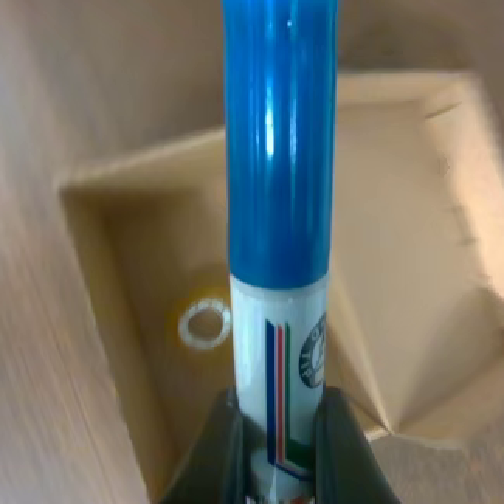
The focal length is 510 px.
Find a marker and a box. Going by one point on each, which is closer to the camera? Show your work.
Marker: at (279, 17), depth ≈ 5.9 cm
Box: at (445, 335), depth ≈ 31.4 cm
Comparison: 5.9 < 31.4
Closer: marker
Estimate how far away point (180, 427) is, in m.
0.357
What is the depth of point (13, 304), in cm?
35.5
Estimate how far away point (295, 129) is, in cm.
6.3
